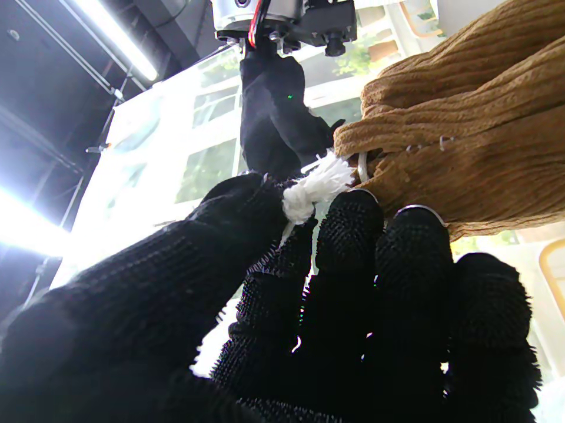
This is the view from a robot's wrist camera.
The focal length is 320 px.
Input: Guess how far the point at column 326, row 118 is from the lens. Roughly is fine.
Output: approximately 77 centimetres
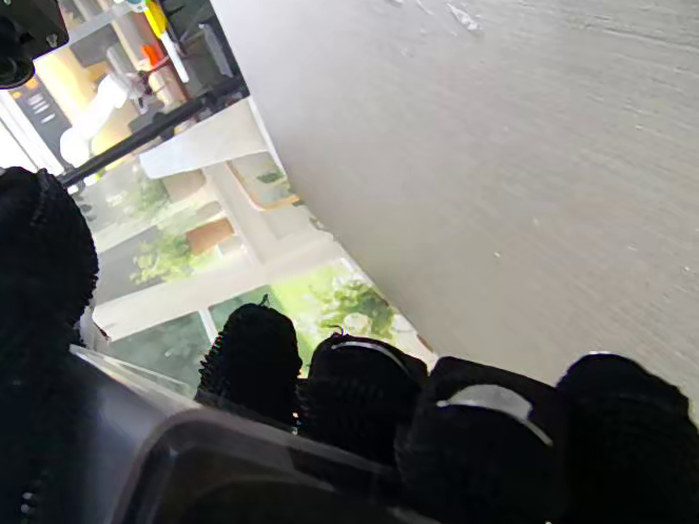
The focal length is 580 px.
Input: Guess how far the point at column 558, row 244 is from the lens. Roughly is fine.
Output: approximately 30 centimetres
